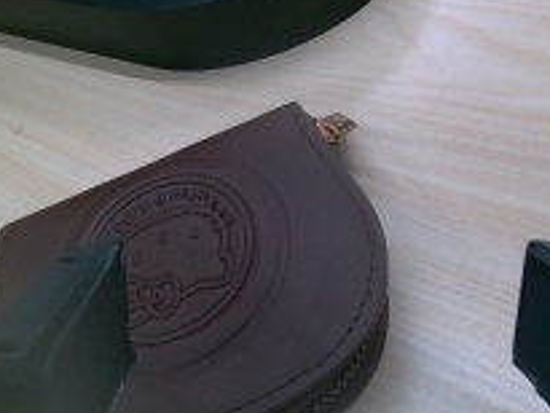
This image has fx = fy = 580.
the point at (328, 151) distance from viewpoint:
6.1 inches
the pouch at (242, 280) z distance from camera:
5.4 inches
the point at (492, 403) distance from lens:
5.2 inches
